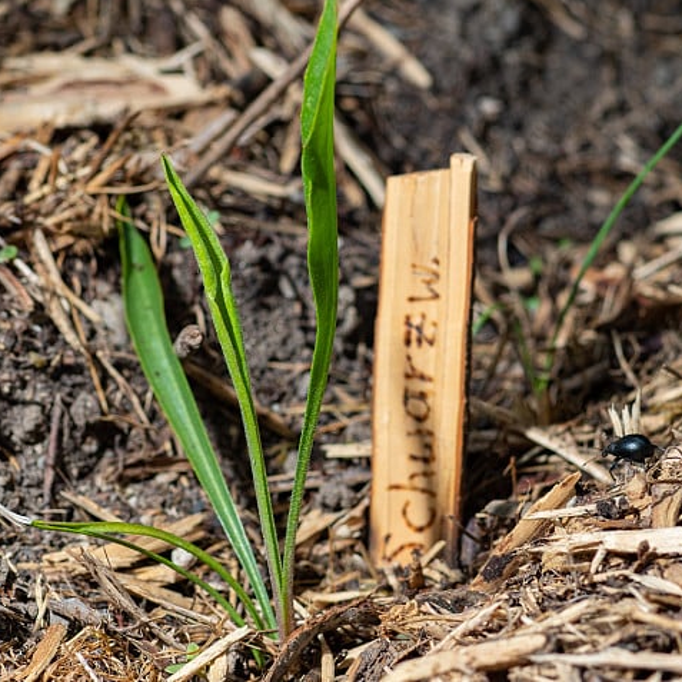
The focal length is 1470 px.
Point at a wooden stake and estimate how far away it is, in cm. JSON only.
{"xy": [422, 362], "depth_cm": 37.5}
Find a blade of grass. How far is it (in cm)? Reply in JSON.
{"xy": [319, 253], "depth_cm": 31.6}
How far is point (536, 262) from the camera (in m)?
0.47
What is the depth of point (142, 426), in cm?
39.5
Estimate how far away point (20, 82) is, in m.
0.47
